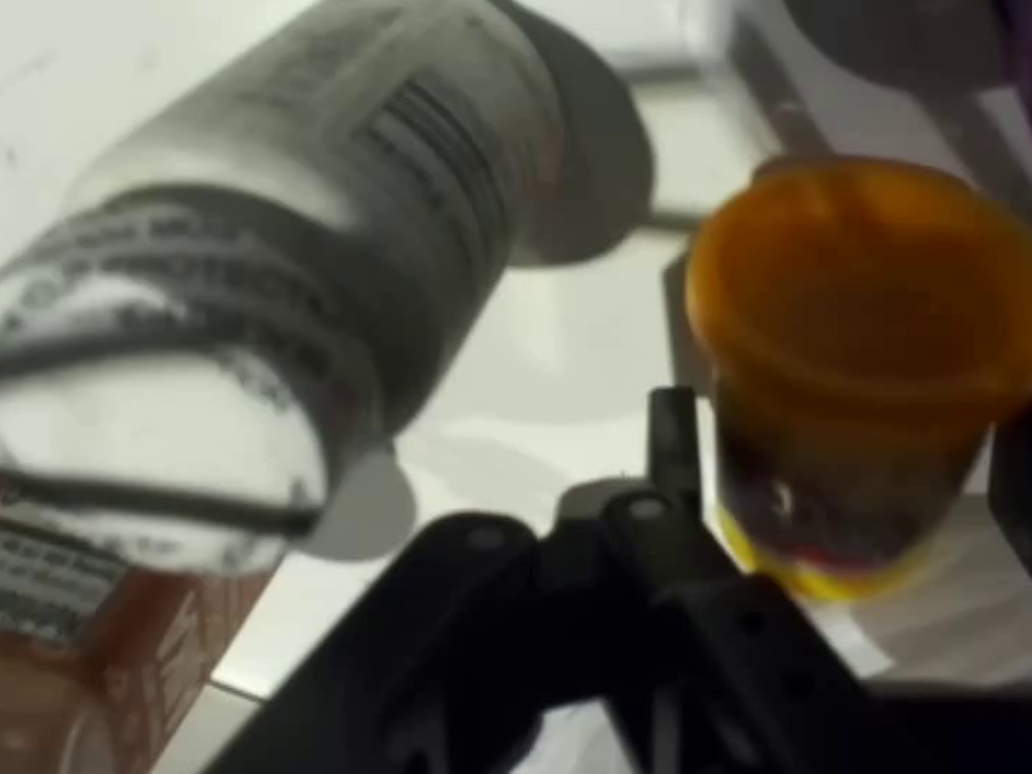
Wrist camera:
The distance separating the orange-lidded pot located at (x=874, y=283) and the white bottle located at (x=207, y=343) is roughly 3.5 inches.
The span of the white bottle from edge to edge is 1.6 inches.
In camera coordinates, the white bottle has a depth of 3.6 inches.
